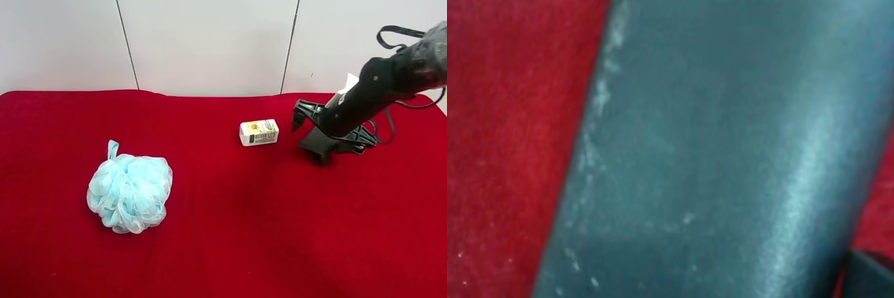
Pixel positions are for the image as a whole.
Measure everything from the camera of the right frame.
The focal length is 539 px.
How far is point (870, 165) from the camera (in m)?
0.120
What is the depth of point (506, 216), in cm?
17.2
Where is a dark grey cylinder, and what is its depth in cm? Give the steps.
Position in the image: (713, 178)
Endpoints: (578, 134), (859, 213)
Size in pixels = √((859 − 578)² + (213 − 134)²) = 292 px
Physical size ≈ 7.1 cm
Depth = focal length × physical size / size in pixels = 539 × 7.1 / 292 = 13.1 cm
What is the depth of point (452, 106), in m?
0.173
